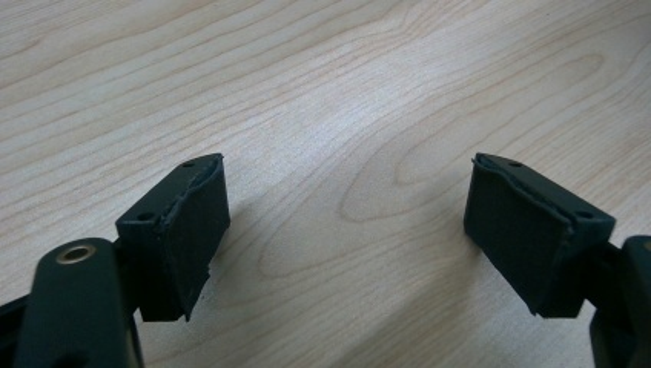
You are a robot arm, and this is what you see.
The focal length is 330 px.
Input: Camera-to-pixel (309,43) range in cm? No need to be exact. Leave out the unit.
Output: 14
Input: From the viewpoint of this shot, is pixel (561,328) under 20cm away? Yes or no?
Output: yes
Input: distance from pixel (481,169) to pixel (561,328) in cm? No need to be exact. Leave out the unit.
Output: 5
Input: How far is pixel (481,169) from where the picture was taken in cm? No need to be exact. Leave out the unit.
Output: 8
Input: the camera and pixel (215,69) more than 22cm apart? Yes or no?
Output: no
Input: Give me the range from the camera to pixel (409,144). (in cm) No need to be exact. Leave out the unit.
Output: 12
